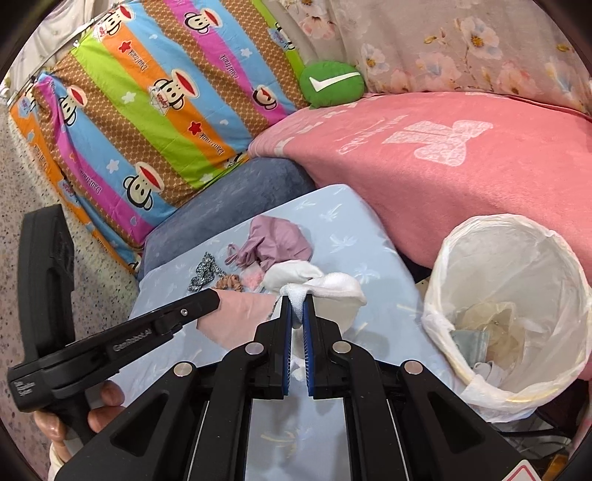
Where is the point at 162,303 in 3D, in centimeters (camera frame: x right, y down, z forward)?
(-32.2, 13.0, 46.8)

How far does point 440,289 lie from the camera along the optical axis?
0.21 metres

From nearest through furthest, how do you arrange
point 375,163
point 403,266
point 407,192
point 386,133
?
point 403,266, point 407,192, point 375,163, point 386,133

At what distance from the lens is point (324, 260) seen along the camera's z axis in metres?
0.35

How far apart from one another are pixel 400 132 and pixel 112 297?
1213 mm

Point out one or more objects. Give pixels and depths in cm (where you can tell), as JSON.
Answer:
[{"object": "striped pillow", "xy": [148, 123], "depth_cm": 71.9}, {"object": "round cushion", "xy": [331, 85], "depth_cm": 96.8}, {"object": "bin bag", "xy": [518, 295]}, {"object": "blanket", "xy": [463, 162], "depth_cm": 30.2}]

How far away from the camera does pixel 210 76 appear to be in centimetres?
77.1

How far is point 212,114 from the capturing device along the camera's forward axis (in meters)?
0.87

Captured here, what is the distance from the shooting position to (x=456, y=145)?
34.2 cm

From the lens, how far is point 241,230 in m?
0.54

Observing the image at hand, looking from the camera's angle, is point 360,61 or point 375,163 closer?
point 375,163

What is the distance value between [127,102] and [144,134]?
7.26 inches

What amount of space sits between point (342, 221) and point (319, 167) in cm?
31.2

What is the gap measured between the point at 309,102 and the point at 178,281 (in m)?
1.13

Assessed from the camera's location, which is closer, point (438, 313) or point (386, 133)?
point (438, 313)

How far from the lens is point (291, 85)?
102.3cm

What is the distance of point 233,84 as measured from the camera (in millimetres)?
849

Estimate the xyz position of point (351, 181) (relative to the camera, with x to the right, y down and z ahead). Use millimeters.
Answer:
(133, -166, 542)
